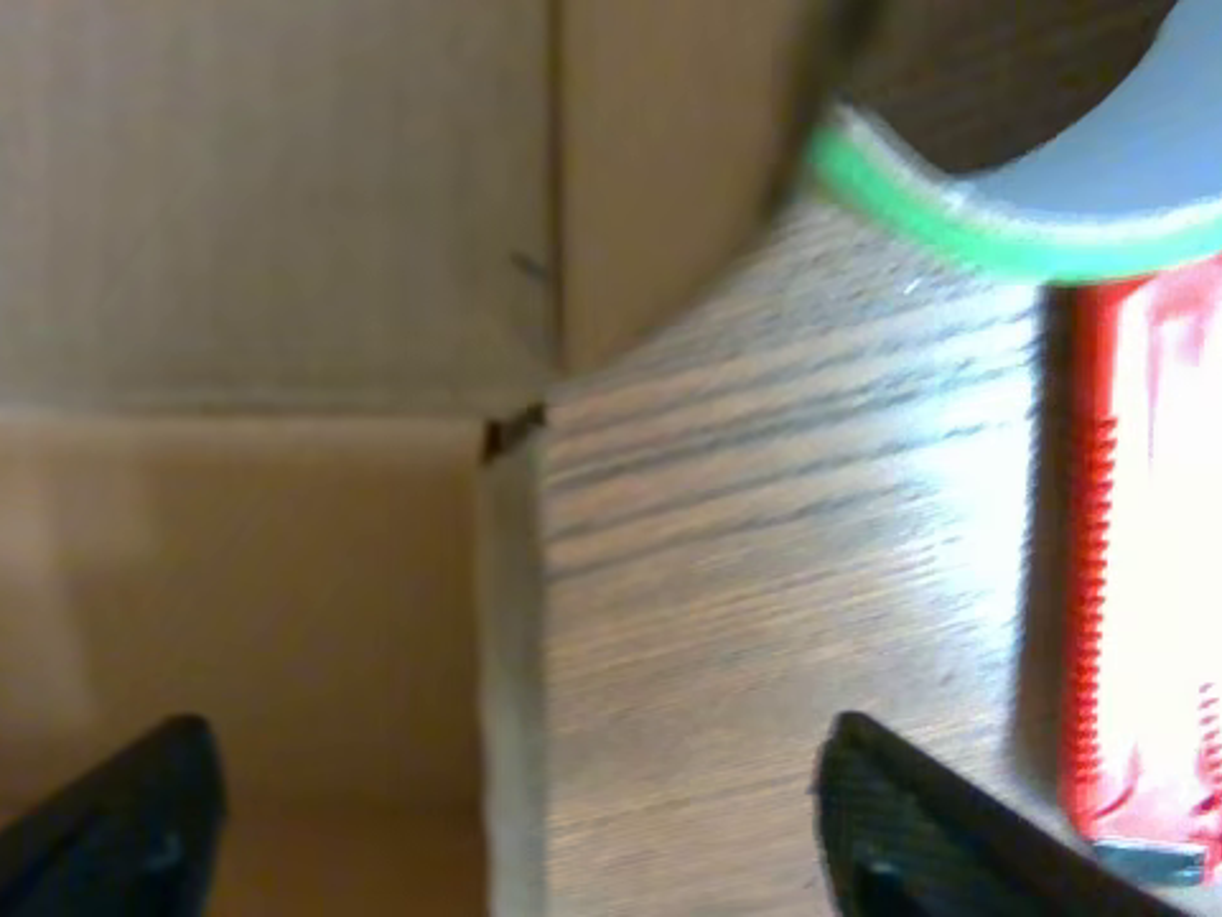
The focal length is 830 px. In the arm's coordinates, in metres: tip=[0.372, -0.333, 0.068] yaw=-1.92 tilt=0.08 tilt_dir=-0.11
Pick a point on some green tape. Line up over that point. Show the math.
Green tape: at (1045, 255)
Where the gripper would land: (533, 491)
Offset right in the image ≈ 0.061 m
Offset up in the image ≈ 0.053 m
Image right, in the arm's axes = (cos(yaw), sin(yaw)) = (cos(-1.92), sin(-1.92)) = (-0.342, -0.940)
Image up, in the arm's axes = (-sin(yaw), cos(yaw)) = (0.940, -0.342)
Move = offset right · image right + offset up · image up = 0.061 · (-0.342, -0.940) + 0.053 · (0.940, -0.342) = (0.029, -0.075) m
Target = tip + move = (0.372, -0.333) + (0.029, -0.075) = (0.401, -0.408) m
Distance to move = √(0.029² + (-0.075)²) = 0.080 m
Lined up before the move (within 0.02 m)? 0.080 ≥ 0.02, so no
